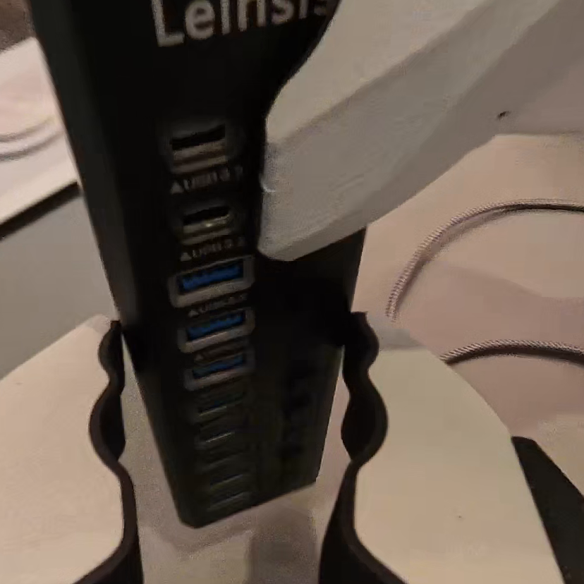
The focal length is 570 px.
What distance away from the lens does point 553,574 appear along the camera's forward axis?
0.069m

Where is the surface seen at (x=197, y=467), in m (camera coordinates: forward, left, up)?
(0.141, 0.025, -0.047)

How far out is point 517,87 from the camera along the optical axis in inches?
2.70

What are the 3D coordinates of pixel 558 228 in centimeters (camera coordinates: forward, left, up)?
(29.9, -12.9, 2.8)

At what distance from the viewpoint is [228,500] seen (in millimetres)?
158

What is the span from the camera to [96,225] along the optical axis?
9.1cm

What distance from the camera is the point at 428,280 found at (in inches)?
11.18

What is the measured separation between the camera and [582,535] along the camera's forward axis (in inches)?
2.97

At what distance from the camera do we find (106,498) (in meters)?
0.074

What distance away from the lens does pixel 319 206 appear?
8.1cm

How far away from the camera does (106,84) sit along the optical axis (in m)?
0.071

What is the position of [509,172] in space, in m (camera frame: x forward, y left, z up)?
(0.325, -0.113, 0.060)
